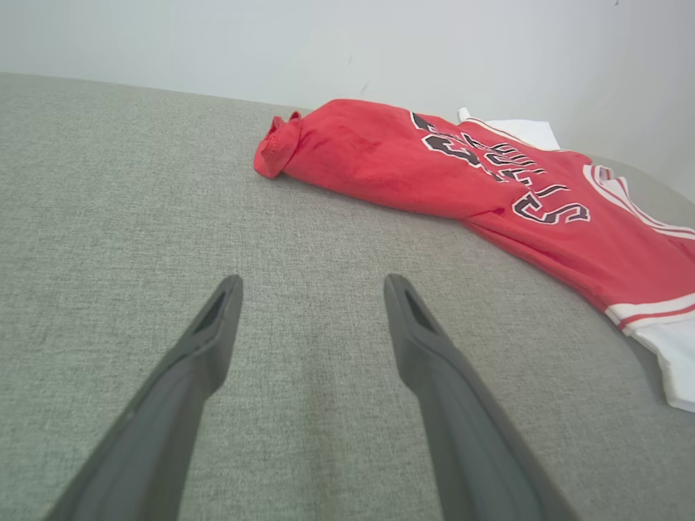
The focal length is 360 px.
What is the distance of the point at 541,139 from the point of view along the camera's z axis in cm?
48.5

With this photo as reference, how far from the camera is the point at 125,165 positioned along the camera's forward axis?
0.217m

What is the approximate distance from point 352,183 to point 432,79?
18.08 inches

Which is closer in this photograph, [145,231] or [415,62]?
[145,231]

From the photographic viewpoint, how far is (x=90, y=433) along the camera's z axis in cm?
11.4

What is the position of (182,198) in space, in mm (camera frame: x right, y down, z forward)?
(-102, -39, 206)

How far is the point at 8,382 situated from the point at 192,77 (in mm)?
506

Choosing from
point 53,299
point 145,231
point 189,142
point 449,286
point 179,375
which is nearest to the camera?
point 179,375

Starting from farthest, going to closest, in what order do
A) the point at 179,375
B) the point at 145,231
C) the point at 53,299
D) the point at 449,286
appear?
the point at 449,286
the point at 145,231
the point at 53,299
the point at 179,375

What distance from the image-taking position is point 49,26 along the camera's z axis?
1.338 feet

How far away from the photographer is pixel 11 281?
0.457ft

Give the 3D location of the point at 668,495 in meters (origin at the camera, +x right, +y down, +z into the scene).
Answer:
(0.156, 0.114, 0.168)

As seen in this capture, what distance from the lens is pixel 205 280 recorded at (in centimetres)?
17.0

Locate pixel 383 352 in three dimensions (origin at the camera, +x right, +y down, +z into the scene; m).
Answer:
(0.018, 0.045, 0.172)

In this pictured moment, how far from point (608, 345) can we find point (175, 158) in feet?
1.009

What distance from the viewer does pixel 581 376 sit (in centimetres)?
20.0

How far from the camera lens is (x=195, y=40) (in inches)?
18.54

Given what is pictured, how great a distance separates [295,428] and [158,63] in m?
0.544

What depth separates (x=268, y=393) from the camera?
14.3 cm

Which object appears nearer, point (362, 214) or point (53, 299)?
point (53, 299)

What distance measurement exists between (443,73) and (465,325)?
1.767 feet

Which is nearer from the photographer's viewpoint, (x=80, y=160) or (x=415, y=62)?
(x=80, y=160)

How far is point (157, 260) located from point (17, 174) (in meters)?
0.115
